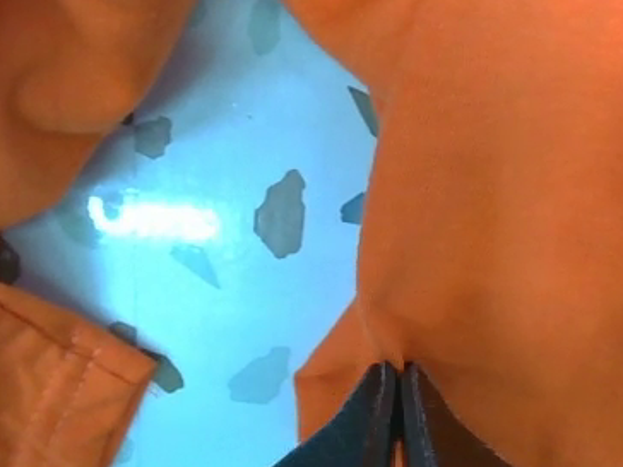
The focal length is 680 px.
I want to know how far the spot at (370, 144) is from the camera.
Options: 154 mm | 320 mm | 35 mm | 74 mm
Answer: 154 mm
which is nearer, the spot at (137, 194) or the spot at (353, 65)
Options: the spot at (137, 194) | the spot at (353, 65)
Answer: the spot at (353, 65)
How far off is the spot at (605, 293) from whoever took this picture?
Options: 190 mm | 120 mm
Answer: 120 mm
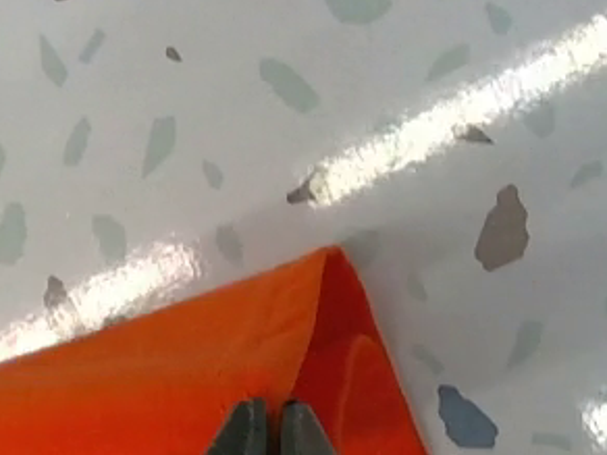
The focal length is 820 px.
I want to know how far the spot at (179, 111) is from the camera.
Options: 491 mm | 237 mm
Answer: 237 mm
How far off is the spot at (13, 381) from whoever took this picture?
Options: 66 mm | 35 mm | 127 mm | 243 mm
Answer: 243 mm
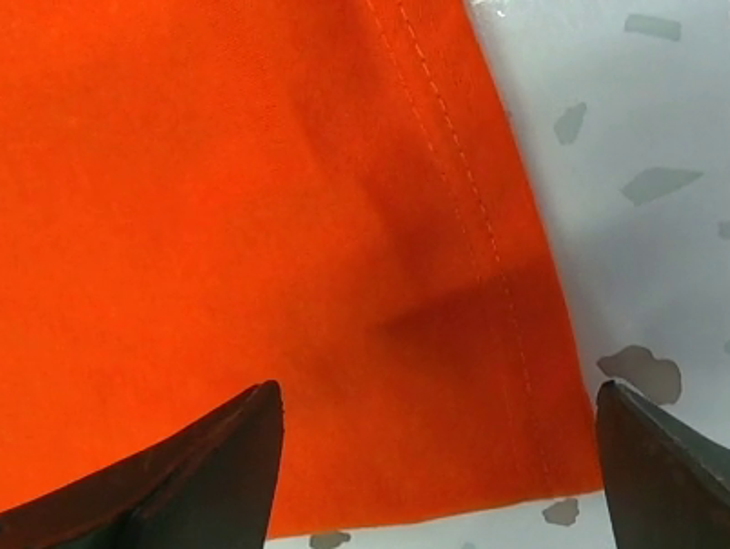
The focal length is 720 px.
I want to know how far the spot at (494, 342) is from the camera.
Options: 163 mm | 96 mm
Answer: 163 mm
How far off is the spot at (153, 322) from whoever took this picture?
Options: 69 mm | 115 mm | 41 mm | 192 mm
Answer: 192 mm
